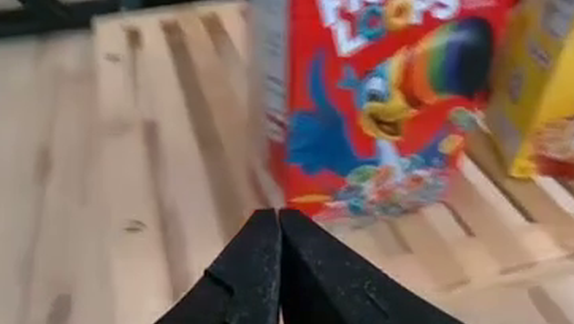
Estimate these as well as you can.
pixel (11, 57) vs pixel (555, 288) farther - pixel (11, 57)
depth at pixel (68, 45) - 65.7 centimeters
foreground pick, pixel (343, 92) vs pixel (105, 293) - pixel (343, 92)
